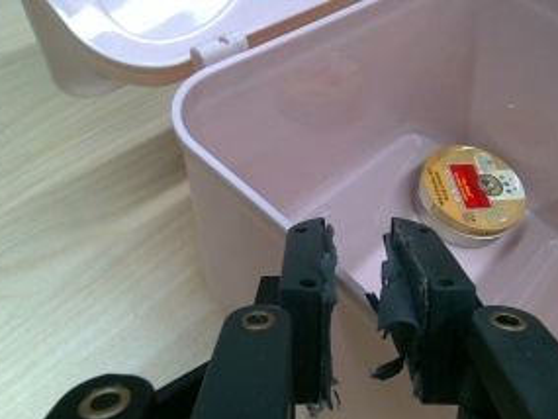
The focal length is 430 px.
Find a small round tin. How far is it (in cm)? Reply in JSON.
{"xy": [470, 190], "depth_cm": 27.0}
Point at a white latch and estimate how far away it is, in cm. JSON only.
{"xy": [230, 44], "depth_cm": 15.3}
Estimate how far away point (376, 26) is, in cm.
20.5
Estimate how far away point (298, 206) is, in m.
0.27
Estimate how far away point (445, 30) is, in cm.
24.9
